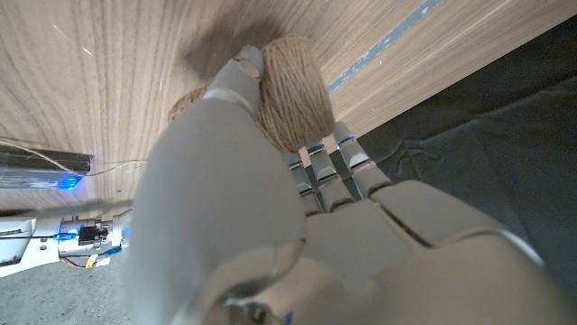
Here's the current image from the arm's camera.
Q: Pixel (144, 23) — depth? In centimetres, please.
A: roughly 14.0 cm
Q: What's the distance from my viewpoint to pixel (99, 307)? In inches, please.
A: roughly 25.7 in
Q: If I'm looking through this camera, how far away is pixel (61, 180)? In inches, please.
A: roughly 10.0 in
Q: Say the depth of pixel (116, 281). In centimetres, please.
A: roughly 70.0 cm
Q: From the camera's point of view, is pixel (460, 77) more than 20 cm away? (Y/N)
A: Y
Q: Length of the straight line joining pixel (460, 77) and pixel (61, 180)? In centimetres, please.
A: roughly 63.4 cm
